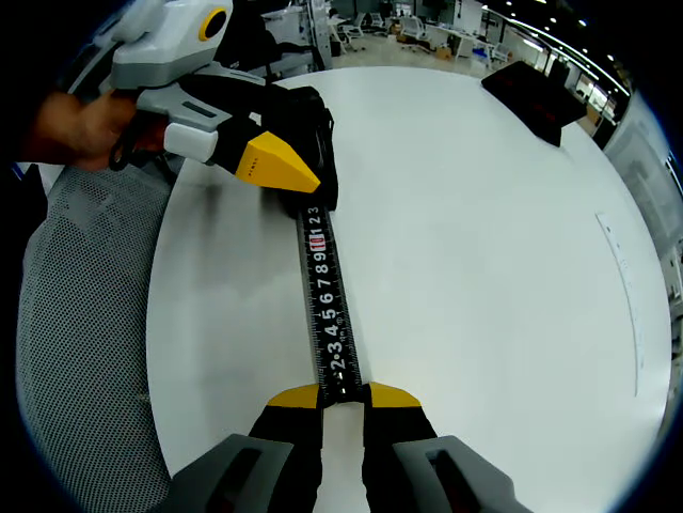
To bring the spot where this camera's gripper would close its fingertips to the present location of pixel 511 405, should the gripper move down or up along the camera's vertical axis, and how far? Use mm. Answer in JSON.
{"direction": "down", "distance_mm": 34}

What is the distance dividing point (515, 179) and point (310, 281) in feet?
0.787

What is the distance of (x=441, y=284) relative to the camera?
0.146 m

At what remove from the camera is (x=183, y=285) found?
16.2cm

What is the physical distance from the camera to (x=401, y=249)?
15.8 centimetres

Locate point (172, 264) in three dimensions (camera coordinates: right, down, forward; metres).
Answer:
(-0.166, -0.007, 0.172)

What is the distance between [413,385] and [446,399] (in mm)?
26

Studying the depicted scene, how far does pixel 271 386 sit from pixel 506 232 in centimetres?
21.8

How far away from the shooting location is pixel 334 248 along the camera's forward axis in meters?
0.137

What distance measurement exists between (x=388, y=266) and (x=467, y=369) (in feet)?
0.295

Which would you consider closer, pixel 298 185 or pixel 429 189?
pixel 298 185

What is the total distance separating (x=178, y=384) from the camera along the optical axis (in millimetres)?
128

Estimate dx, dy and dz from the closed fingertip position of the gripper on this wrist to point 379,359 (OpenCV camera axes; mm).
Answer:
(18, -8, 6)

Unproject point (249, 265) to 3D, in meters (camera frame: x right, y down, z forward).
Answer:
(-0.073, -0.005, 0.163)

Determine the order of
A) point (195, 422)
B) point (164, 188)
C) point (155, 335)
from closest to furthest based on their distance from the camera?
point (195, 422) → point (155, 335) → point (164, 188)

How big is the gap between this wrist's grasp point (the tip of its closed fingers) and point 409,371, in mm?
36

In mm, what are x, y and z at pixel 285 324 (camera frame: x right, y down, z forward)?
(-39, 35, 144)

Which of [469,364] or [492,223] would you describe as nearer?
[469,364]

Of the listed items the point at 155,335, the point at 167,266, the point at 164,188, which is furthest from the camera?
the point at 164,188

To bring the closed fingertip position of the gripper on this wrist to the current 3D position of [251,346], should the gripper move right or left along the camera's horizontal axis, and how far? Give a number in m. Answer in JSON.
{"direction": "left", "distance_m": 0.067}

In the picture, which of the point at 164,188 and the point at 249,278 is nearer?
the point at 249,278

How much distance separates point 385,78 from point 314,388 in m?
0.435

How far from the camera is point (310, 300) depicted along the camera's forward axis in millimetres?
122

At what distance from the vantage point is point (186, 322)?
14.9 cm

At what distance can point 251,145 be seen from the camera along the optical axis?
10.7 centimetres

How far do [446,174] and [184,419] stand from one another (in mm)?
313

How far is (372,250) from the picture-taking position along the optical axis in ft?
0.523
